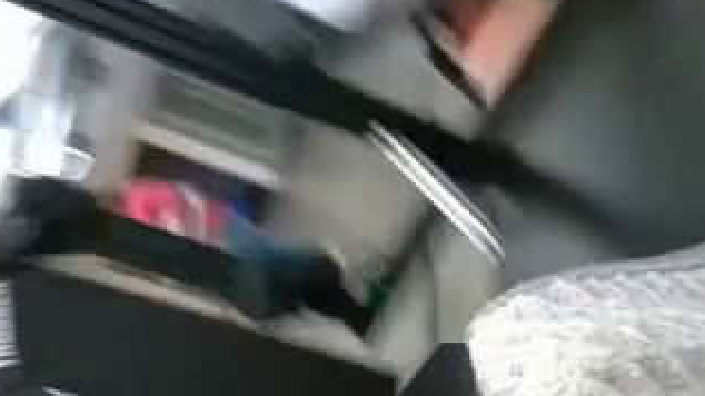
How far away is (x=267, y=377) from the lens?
2684 millimetres

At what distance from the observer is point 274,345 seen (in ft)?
9.164

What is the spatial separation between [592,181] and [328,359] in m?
2.458

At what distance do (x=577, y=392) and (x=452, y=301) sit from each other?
1.937 feet

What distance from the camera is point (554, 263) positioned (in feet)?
1.625

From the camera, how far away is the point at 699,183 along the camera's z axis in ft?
1.243

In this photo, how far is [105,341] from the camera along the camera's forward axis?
2546mm

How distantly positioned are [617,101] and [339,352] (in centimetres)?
247.6

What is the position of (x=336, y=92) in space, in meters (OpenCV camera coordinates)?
(-0.012, -0.091, 0.644)

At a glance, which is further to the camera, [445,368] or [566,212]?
[566,212]

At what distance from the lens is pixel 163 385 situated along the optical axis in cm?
250.1

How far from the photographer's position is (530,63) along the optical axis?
0.670 meters

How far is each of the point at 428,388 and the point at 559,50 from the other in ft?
1.908

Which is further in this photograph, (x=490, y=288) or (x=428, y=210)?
(x=428, y=210)

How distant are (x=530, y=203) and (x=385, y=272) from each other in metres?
0.270

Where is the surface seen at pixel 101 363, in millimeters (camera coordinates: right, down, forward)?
(-851, 567, 2482)

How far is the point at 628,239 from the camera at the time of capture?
16.58 inches

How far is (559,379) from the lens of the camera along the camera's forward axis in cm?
8.4

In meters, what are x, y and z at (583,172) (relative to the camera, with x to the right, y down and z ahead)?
(0.164, -0.018, 0.501)

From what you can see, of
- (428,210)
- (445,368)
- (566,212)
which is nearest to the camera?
(445,368)

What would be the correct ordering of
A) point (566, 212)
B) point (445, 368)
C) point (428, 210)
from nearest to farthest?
point (445, 368), point (566, 212), point (428, 210)

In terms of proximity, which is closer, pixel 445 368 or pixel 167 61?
pixel 445 368

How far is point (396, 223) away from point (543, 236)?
284 mm
